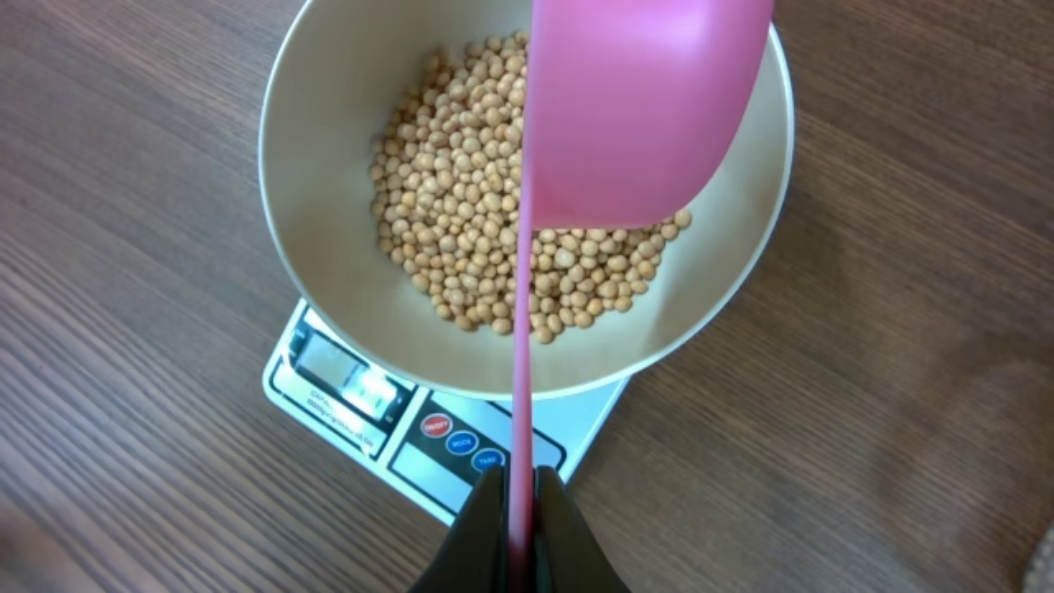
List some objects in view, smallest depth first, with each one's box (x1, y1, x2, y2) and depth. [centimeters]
- white bowl: [259, 0, 794, 399], 19.9 cm
- white digital kitchen scale: [262, 300, 629, 524], 24.5 cm

